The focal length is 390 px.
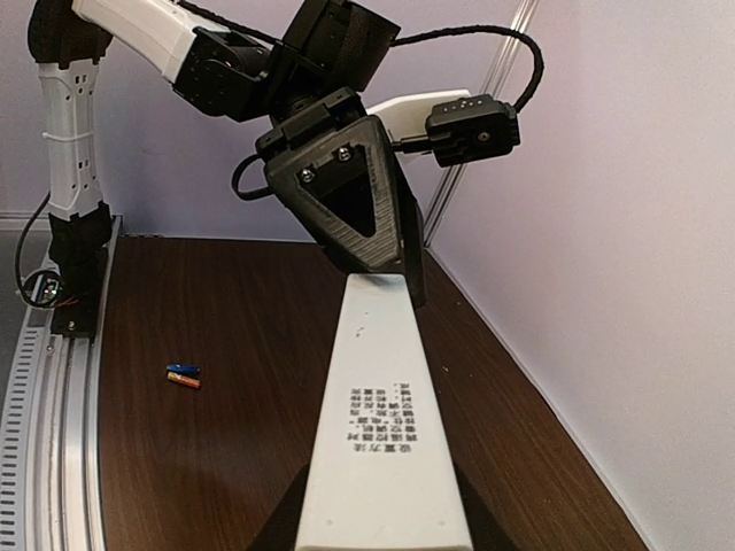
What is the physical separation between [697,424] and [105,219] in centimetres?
90.7

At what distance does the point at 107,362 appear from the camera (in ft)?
1.364

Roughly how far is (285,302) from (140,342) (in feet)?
0.818

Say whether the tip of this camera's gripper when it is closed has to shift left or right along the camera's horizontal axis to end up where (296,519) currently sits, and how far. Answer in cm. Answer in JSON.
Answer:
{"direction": "left", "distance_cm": 1.6}

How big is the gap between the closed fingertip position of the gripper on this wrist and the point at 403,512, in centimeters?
3.6

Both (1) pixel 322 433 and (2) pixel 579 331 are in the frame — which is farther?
(2) pixel 579 331

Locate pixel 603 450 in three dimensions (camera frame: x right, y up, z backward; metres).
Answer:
(0.407, -0.314, -0.556)

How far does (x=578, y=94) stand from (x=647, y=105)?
149mm

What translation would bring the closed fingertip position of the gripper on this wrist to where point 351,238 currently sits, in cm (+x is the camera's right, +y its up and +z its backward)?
(-1.1, 7.0, -8.0)

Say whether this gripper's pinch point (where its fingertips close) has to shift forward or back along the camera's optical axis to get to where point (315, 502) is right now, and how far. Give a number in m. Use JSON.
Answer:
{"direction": "back", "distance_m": 0.031}

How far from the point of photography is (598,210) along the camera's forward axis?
0.602 m

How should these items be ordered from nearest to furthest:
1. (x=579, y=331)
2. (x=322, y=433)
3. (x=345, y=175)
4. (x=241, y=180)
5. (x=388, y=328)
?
1. (x=322, y=433)
2. (x=388, y=328)
3. (x=345, y=175)
4. (x=579, y=331)
5. (x=241, y=180)

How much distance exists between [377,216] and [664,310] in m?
0.564

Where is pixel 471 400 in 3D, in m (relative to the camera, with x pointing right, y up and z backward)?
(0.159, -0.206, -0.597)

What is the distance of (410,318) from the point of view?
0.443 ft

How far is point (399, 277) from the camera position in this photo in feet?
0.577

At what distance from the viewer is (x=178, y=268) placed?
60.7 centimetres

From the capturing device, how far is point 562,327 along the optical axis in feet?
2.172

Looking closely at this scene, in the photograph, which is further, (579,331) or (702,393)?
(579,331)

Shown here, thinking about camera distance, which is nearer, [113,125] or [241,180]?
[113,125]

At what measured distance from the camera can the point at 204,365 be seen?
479mm

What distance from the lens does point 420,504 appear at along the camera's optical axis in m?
0.061

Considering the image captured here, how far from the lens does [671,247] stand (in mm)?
486

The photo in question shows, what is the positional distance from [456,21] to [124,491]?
3.043ft

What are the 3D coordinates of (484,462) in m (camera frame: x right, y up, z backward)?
(0.160, -0.272, -0.502)

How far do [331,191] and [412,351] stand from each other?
0.352 feet

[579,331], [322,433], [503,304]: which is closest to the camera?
[322,433]
